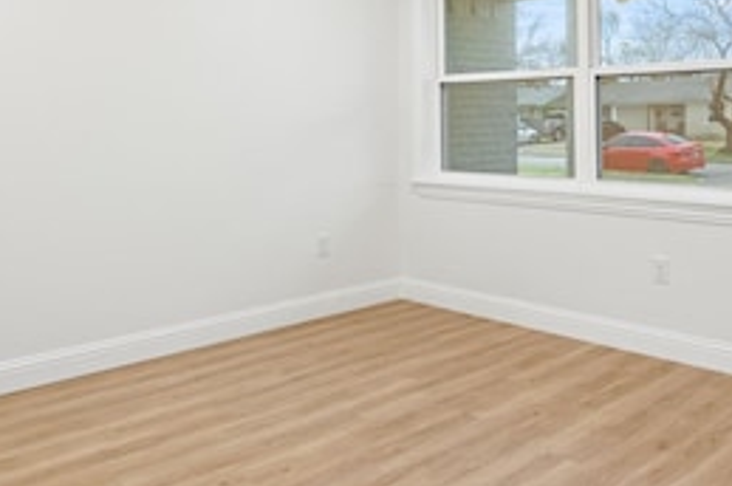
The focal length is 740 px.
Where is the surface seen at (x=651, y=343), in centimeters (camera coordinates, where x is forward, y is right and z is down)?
(375, 150, 54)

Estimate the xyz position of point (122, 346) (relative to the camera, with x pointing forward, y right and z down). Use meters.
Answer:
(4.36, -1.16, 0.49)

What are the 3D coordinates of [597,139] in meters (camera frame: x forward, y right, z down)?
(4.15, 1.36, -0.60)

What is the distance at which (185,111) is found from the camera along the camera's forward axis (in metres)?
4.43

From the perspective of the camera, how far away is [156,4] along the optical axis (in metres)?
4.27

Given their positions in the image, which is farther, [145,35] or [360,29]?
[360,29]

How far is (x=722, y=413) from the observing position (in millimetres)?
2964

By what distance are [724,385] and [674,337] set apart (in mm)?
424

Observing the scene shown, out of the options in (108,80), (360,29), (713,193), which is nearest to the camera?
(713,193)

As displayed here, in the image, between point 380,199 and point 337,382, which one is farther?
point 380,199

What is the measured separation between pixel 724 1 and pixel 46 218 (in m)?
3.53

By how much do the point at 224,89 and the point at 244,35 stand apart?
34cm

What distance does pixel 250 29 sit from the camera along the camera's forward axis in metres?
4.57

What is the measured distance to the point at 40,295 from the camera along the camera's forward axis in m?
4.14

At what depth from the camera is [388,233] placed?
5315 millimetres

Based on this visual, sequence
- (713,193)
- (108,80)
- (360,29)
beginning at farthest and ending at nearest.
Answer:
(360,29), (108,80), (713,193)

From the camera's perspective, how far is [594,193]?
13.2ft

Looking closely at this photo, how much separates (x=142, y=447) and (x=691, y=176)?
9.13 feet

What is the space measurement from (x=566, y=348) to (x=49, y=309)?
101 inches

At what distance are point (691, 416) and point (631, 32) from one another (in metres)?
2.12

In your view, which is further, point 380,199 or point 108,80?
point 380,199

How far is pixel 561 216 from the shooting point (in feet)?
13.8

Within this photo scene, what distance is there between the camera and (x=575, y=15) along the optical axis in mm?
4150
